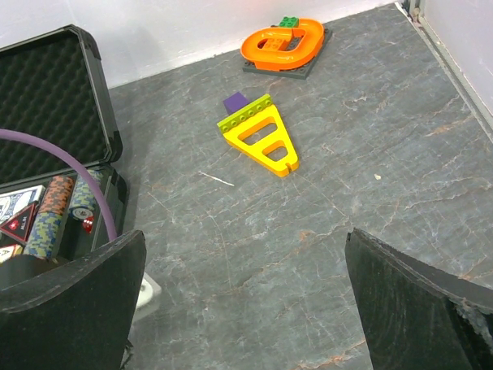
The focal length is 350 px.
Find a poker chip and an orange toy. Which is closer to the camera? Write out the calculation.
Poker chip: pixel (48, 219), depth ≈ 48.6 cm
Orange toy: pixel (270, 58), depth ≈ 61.1 cm
Compare the depths: 48.6 < 61.1
Answer: poker chip
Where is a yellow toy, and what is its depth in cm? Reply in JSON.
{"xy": [258, 114], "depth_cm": 56.1}
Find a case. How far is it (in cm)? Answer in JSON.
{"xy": [28, 89], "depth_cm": 55.5}
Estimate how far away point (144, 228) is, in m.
0.520
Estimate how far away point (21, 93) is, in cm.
55.9
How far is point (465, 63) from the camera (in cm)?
55.5
